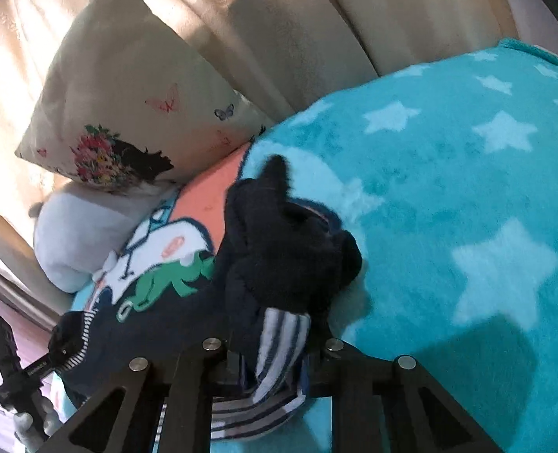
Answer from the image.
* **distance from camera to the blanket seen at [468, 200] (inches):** 4.1
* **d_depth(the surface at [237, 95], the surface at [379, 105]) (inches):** 2.9
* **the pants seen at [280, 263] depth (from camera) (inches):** 3.4
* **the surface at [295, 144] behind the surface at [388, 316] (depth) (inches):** 5.7
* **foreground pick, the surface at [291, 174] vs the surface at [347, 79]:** surface at [291, 174]
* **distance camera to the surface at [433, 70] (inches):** 8.0
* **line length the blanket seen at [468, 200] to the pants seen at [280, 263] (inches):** 4.4
